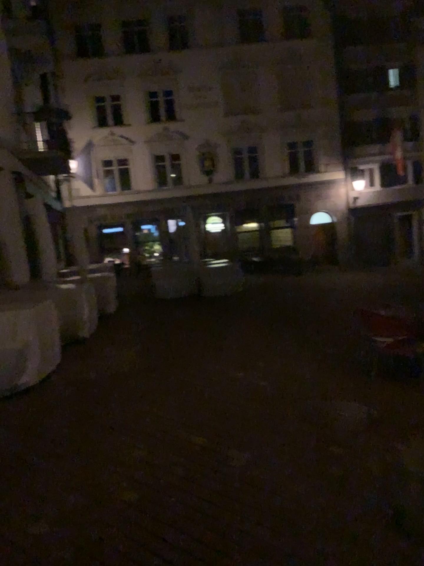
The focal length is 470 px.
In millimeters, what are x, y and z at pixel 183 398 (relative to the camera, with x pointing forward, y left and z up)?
(4789, 280, -1224)

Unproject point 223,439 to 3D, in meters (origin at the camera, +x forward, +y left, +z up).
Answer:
(3.80, -0.10, -1.31)

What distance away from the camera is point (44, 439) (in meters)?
3.89

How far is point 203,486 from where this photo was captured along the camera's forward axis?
3.10 m

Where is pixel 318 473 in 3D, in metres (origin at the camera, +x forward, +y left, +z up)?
(3.22, -0.73, -1.33)

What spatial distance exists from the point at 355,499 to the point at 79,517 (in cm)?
165

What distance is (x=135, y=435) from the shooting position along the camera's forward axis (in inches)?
154

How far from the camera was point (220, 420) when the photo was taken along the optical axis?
4207 mm

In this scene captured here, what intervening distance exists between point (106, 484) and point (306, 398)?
89.0 inches

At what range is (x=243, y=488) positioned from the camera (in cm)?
306

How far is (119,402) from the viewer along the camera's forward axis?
4703 mm

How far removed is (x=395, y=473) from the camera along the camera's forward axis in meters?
3.06

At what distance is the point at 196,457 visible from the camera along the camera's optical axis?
351 cm

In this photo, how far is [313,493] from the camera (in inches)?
117
